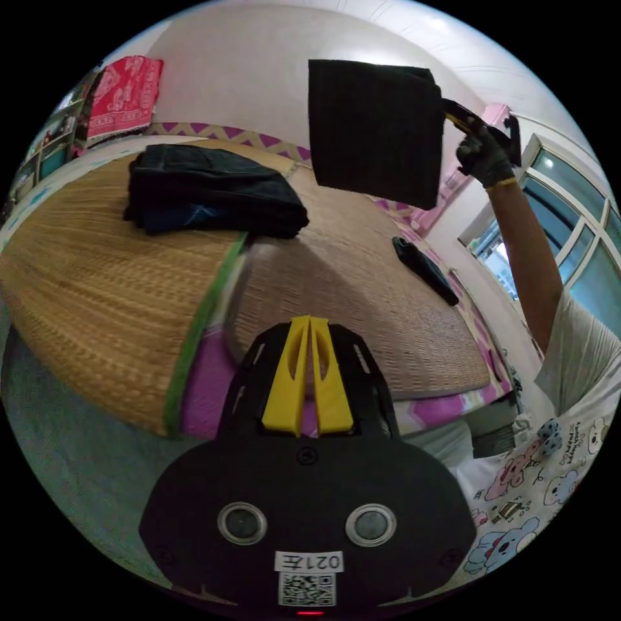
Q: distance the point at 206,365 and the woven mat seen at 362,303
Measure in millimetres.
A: 309 mm
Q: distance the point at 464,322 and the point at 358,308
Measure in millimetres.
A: 695 mm
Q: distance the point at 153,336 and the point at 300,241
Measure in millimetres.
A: 369 mm
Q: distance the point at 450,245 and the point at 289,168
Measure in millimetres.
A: 1636 mm
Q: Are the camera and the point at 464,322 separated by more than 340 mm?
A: Yes
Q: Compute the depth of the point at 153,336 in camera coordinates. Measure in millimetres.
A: 149 mm
